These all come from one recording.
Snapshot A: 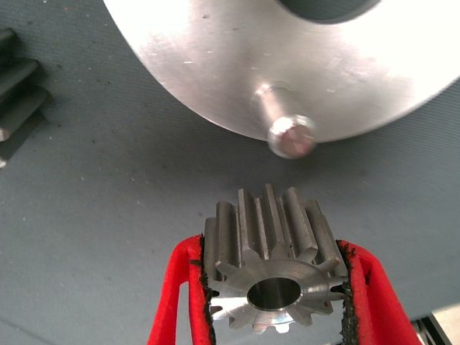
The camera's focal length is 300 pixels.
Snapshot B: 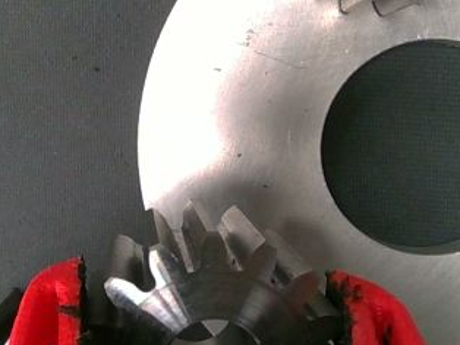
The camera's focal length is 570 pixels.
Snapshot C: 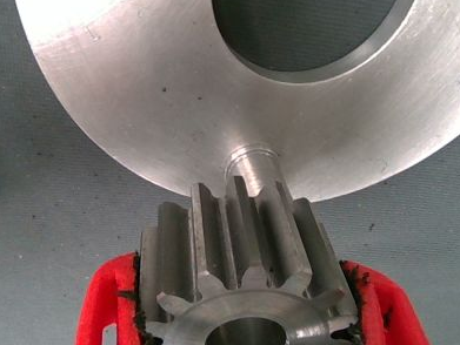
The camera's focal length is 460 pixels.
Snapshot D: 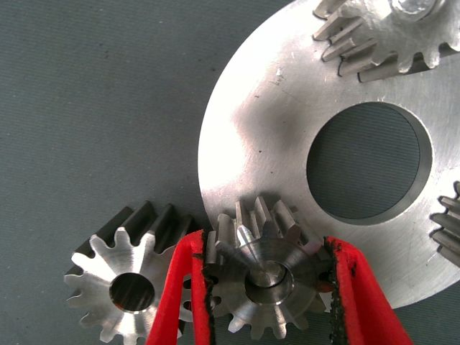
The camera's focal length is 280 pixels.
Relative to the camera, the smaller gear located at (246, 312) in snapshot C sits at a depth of 8.2 cm.
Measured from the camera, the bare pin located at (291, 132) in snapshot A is 8.8 cm away.
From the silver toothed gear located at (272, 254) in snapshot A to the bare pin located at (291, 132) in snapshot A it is 3.5 cm.
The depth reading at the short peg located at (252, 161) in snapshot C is 13.1 cm.
